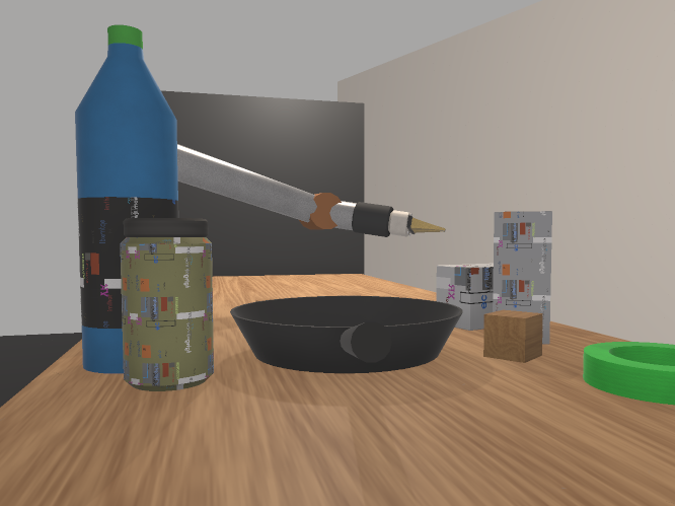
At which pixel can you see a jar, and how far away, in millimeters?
(166, 303), 424 millimeters

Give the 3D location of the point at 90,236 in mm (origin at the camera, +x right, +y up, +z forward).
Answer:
(-216, 14, 488)

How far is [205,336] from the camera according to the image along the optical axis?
446mm

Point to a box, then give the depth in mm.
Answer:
(523, 264), 610 mm

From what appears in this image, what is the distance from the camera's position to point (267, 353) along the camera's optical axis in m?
0.507

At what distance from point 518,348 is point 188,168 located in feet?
1.776

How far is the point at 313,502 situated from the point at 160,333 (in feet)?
0.725

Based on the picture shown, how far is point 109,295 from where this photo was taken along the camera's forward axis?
48.5 centimetres

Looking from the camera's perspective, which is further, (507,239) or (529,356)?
(507,239)

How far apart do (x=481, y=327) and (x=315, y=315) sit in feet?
0.708

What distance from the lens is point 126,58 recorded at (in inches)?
19.89

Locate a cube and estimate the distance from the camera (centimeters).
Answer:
[513,336], 52.4 centimeters

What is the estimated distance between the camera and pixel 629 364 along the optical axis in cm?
40.8

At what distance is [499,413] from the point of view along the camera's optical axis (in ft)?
1.217

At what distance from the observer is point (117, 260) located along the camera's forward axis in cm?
48.4

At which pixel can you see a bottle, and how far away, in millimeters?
(119, 184), 483 millimeters

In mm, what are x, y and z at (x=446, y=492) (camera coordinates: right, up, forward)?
(52, -114, 257)

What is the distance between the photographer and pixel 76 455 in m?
0.305

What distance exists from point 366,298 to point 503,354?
0.674ft

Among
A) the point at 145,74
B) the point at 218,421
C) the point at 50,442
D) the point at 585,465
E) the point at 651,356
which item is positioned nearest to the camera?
the point at 585,465

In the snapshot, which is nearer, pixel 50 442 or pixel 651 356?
pixel 50 442
